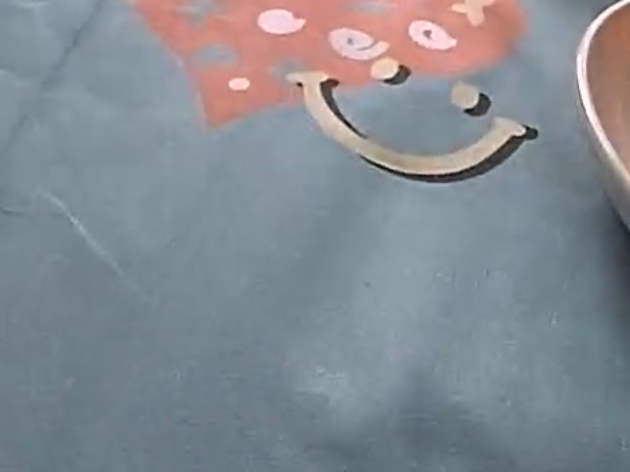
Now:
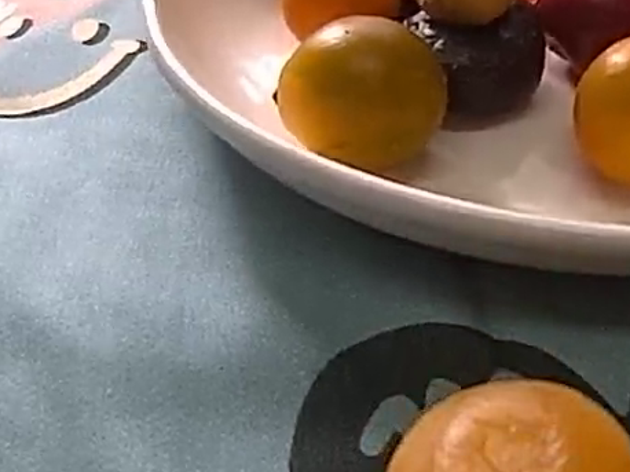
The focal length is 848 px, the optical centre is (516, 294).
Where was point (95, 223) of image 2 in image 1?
[514, 322]
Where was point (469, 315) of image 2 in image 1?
out of view
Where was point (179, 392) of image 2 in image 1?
out of view
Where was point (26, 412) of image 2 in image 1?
out of view
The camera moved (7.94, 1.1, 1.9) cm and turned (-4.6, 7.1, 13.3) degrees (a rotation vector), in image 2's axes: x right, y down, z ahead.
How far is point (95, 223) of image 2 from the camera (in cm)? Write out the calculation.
Same point in image 1: (514, 322)
Lens distortion: too large to triangulate
Depth ≈ 19.6 cm
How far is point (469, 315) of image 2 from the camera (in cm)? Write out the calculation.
Same point in image 1: out of view, so can't triangulate
Depth ≈ 19.1 cm
